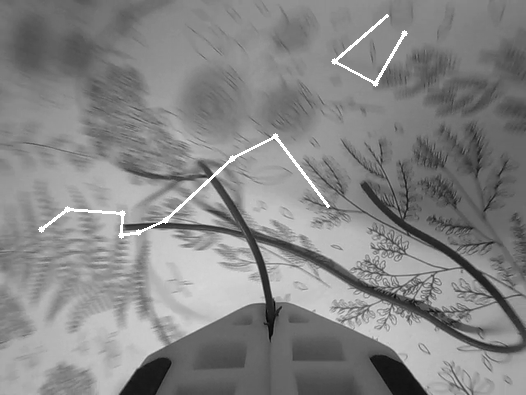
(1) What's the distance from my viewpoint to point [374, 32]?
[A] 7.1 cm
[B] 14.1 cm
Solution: B
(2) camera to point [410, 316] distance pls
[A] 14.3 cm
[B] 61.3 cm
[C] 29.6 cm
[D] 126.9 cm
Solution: A
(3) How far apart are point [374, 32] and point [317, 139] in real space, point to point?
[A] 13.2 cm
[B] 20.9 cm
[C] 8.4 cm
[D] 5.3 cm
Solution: D
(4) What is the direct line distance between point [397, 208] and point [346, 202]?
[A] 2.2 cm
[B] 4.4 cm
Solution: A
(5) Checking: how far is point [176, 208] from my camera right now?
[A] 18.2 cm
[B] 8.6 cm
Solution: A
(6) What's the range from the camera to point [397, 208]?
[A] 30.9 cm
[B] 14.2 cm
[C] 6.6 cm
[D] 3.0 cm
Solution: B
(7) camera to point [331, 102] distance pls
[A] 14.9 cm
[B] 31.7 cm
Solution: A
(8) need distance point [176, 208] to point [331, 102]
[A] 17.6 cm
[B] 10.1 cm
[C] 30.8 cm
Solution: B
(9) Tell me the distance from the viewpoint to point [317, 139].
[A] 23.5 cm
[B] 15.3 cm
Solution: B
